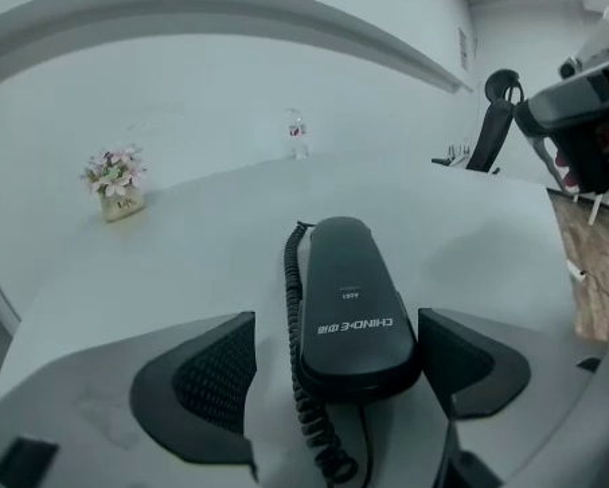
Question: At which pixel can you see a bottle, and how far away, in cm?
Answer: (x=295, y=133), 75.6 cm

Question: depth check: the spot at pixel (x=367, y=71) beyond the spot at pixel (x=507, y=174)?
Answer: no

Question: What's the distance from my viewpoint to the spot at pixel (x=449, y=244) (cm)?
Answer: I'd estimate 20.8 cm.

